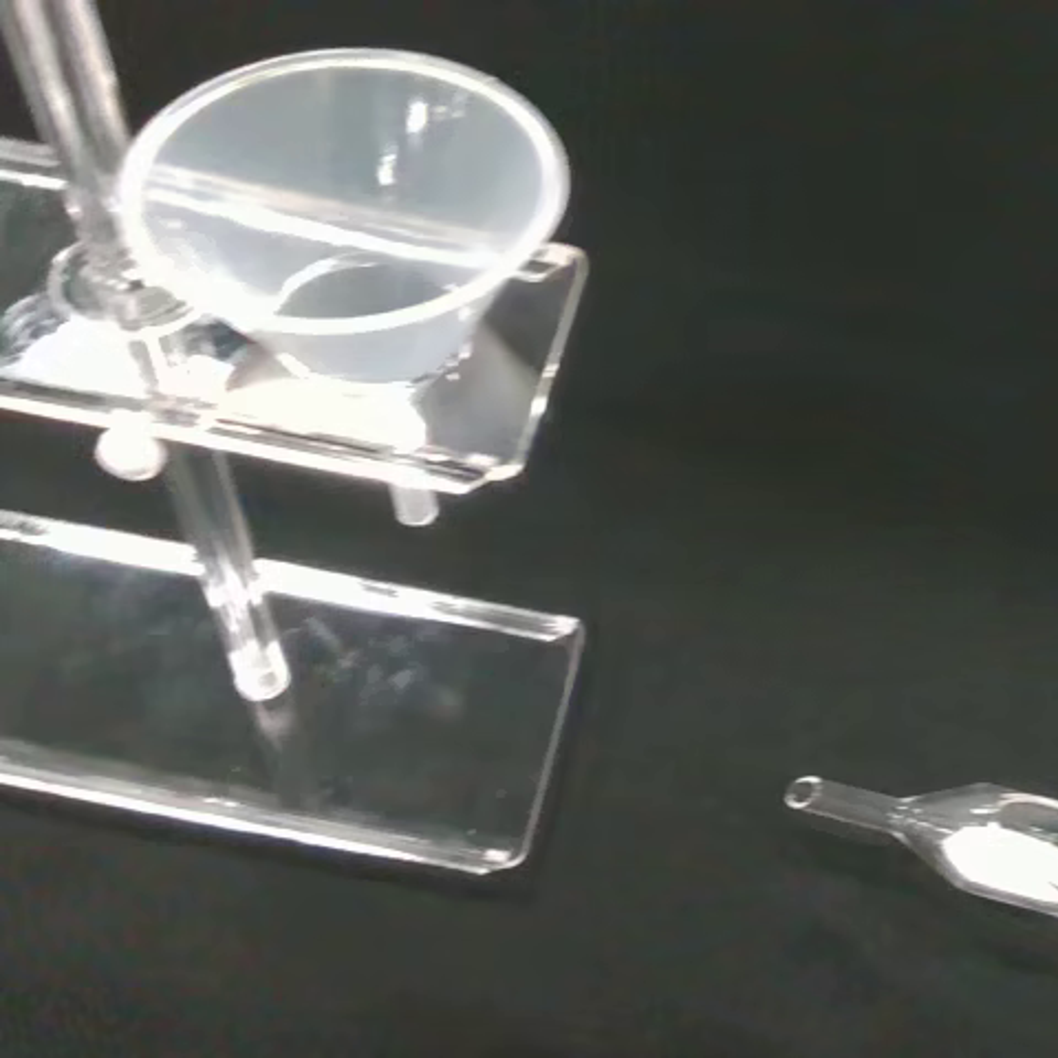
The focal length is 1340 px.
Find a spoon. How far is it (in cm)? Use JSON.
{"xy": [992, 840], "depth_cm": 43.9}
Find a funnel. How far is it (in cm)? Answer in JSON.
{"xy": [351, 208], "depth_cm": 32.5}
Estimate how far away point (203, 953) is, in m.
0.402
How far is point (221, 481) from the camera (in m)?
0.371
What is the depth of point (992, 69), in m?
0.737
